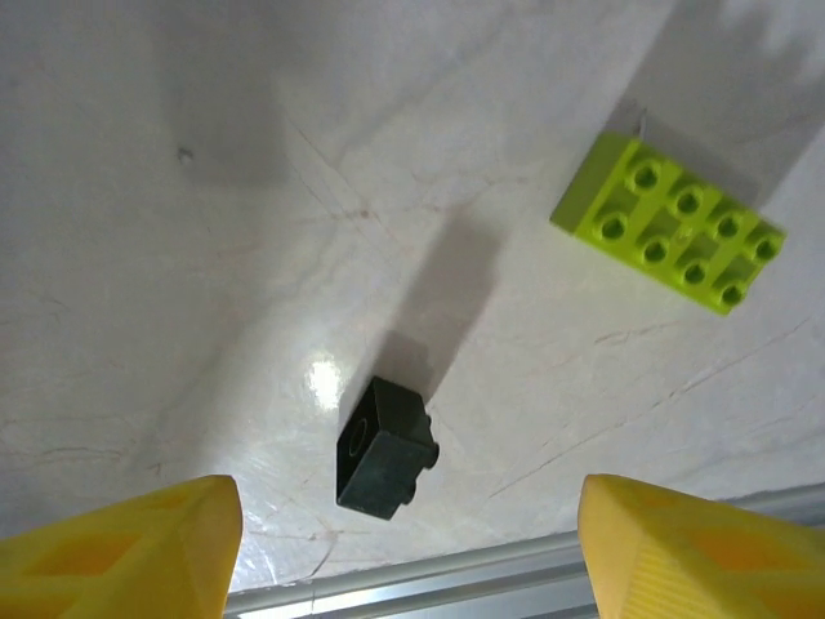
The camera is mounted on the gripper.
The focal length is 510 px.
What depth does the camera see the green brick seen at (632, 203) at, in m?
approx. 0.145 m

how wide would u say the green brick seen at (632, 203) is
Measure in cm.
approx. 3.0 cm

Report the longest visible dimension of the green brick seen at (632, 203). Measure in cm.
approx. 6.5 cm

